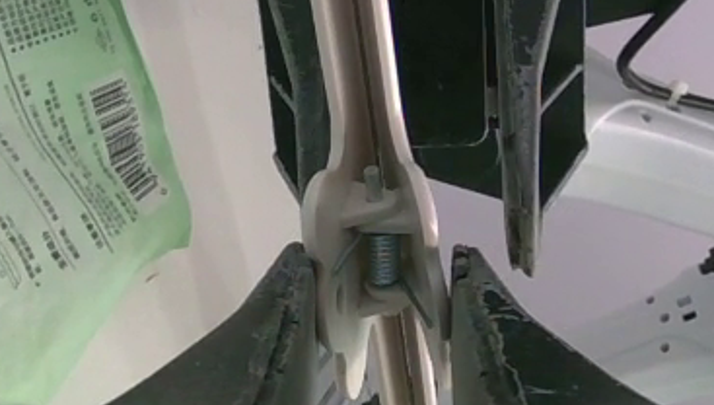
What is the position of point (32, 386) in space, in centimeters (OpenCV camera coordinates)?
(-13.2, 7.4, 35.0)

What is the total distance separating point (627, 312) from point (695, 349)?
4.9cm

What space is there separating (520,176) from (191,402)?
10.2 centimetres

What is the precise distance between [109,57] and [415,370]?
0.310 metres

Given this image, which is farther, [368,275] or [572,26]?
[572,26]

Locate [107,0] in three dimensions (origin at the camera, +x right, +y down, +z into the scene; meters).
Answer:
(-0.127, -0.103, 0.427)

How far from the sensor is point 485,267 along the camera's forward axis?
12.6 centimetres

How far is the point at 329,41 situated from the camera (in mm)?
134

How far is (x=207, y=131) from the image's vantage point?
2.058 ft

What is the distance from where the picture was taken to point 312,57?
181 millimetres

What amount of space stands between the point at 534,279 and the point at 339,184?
749mm

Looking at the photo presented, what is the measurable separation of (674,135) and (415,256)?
0.254 meters

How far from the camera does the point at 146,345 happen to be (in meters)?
0.481

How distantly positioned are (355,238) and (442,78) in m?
0.096

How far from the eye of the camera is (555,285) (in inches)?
33.85

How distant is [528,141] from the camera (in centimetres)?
16.9

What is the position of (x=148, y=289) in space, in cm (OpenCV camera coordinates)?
(-12.1, 5.0, 49.6)

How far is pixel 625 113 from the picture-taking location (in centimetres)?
35.9

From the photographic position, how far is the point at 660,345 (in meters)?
0.473
